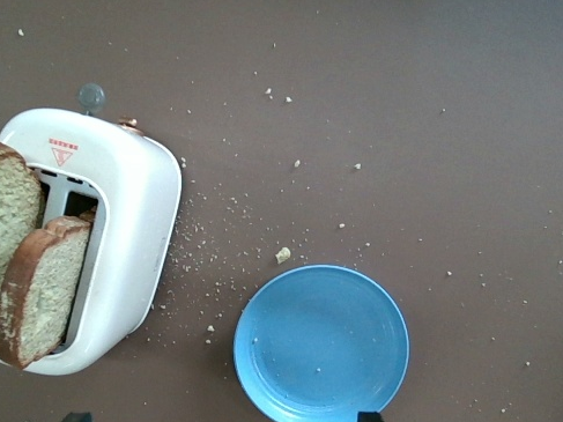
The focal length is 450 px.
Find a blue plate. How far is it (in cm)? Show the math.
Position in the image: (321, 350)
Edge pixels: (247, 394), (393, 302)
Size in pixels = √((393 - 247)² + (394 - 302)²) = 173 px
Actual size ≈ 19.5 cm
Depth = focal length · actual size / size in pixels = 450 · 19.5 / 173 = 50.7 cm
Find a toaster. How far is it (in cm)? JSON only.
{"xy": [93, 163], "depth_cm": 35.1}
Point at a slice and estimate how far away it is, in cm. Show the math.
Position in the image: (41, 279)
Edge pixels: (18, 366), (57, 217)
Size in pixels = √((57 - 18)² + (366 - 217)²) = 154 px
Actual size ≈ 10.8 cm
Depth = focal length · actual size / size in pixels = 450 · 10.8 / 154 = 31.6 cm
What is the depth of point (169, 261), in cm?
52.2
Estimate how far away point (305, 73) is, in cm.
49.3
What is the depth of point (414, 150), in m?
0.50
